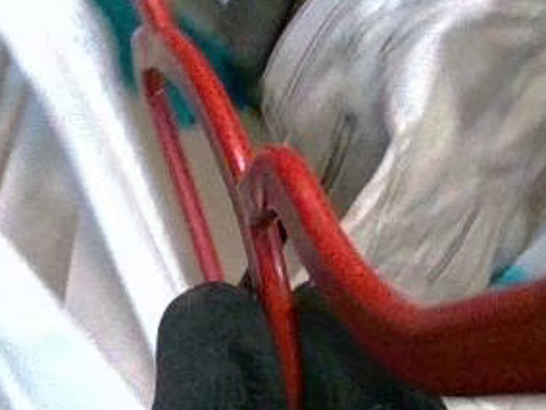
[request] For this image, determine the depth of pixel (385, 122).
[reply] Estimated at 40.1 cm.
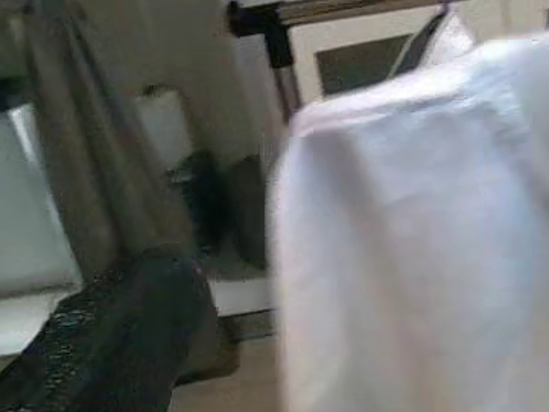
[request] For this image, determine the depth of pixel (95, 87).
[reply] Estimated at 124.2 cm.
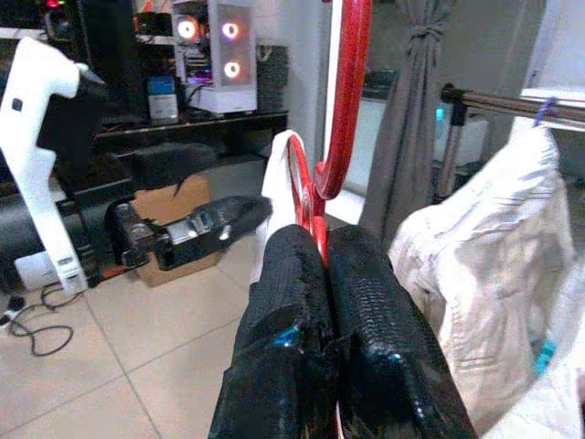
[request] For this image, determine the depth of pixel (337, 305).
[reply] Estimated at 6.9 cm.
